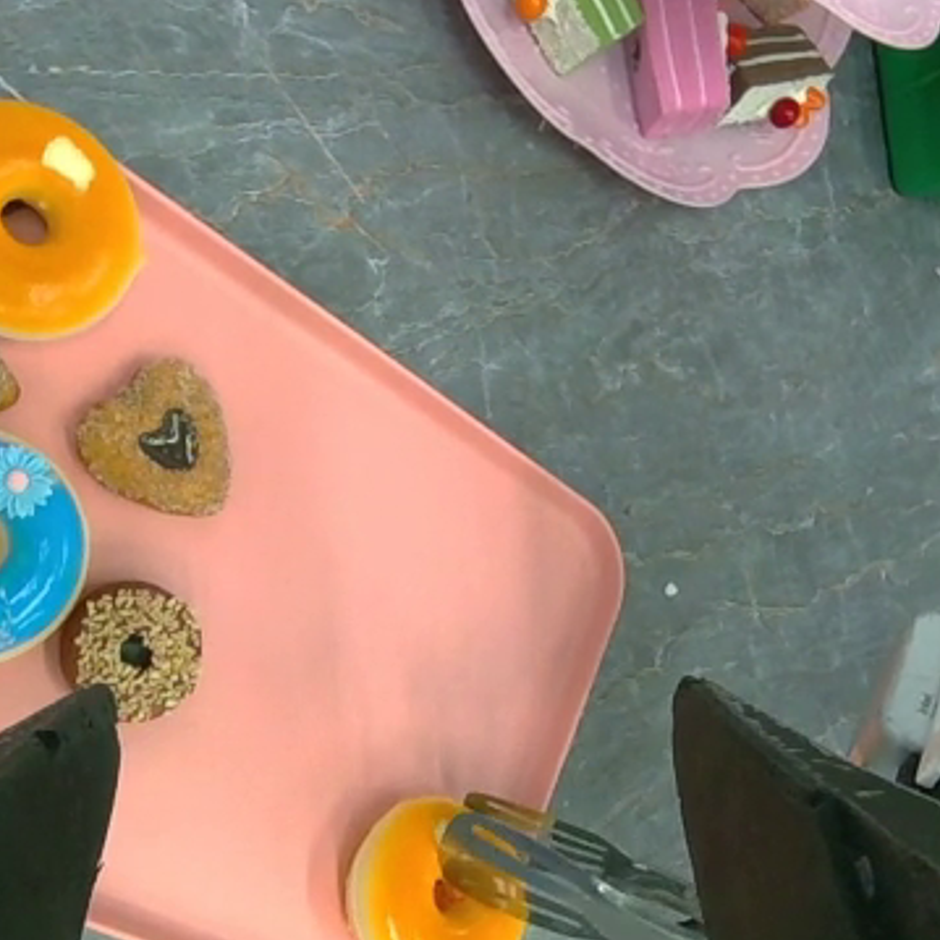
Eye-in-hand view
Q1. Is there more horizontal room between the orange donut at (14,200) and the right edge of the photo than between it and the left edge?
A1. Yes

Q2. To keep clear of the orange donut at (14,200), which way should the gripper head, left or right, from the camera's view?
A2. Right

